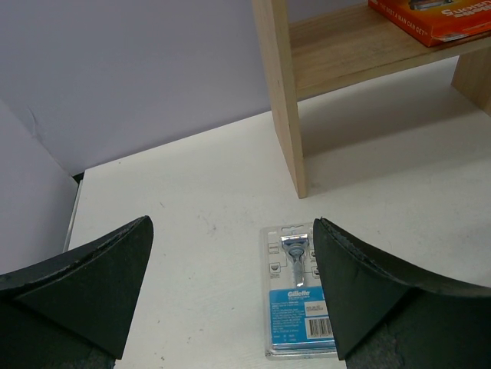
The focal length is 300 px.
What is the fingertip distance to the barcode in metres? Round it.
0.28

What is the fingertip distance to the orange box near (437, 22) in metres? Round it.
0.38

What is the fingertip distance to the shelf post near (270, 11) in metres? Round it.
0.26

